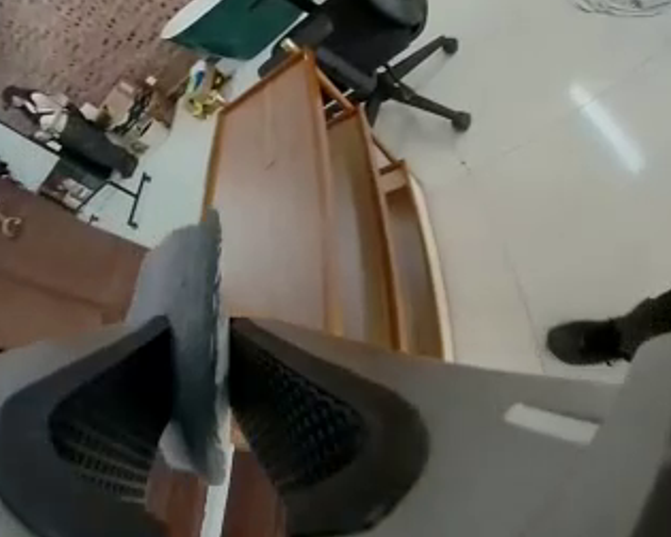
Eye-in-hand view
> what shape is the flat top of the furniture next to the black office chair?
it's roughly a rectangle.
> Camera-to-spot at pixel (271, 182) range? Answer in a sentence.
The spot at pixel (271, 182) lies at roughly 1.7 ft from the camera.
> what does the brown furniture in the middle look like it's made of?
wood, by the look of it
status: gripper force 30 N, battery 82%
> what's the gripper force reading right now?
the gripper force is 30 N.
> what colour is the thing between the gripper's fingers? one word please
grey
